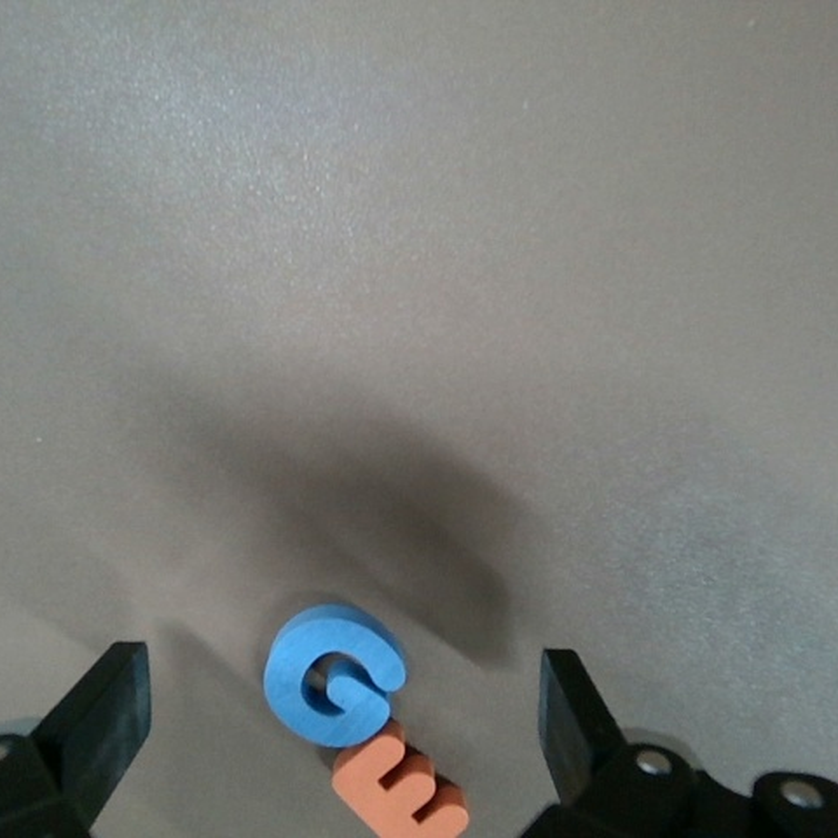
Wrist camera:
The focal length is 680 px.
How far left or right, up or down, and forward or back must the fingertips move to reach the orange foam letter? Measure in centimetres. right: 1.0 cm, down: 2.4 cm, back: 0.2 cm
